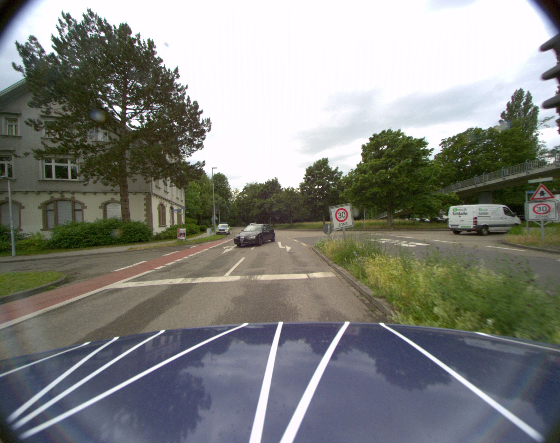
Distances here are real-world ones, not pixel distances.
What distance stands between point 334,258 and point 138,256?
10889 mm

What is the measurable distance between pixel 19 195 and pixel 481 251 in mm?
32255

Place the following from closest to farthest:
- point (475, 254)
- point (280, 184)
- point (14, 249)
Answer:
point (475, 254)
point (14, 249)
point (280, 184)

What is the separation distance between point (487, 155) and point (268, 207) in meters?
35.8

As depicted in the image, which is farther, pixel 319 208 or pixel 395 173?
pixel 319 208

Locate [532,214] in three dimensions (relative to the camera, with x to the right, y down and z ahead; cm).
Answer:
(1224, -44, 957)

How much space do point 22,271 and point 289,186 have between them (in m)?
38.4

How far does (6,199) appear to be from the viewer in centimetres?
1627

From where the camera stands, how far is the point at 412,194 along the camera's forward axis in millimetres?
27146

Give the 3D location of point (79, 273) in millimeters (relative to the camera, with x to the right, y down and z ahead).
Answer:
(-8068, 1983, 7866)

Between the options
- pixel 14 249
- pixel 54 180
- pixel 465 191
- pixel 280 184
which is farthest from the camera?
pixel 280 184

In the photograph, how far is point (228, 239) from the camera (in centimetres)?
2060

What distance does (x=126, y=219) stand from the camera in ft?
53.7

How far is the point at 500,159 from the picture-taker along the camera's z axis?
2740 cm

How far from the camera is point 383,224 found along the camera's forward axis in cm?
3212

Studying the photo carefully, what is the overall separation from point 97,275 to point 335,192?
28.8 m

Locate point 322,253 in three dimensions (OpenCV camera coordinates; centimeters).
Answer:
(186, 134, 891)

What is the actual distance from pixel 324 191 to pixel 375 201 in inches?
367

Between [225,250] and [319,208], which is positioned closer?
[225,250]

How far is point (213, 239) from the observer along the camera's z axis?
19.7 metres

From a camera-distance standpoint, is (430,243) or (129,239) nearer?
(430,243)

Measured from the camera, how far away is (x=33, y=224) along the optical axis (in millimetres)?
16724

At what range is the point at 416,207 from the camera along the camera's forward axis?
25084 millimetres
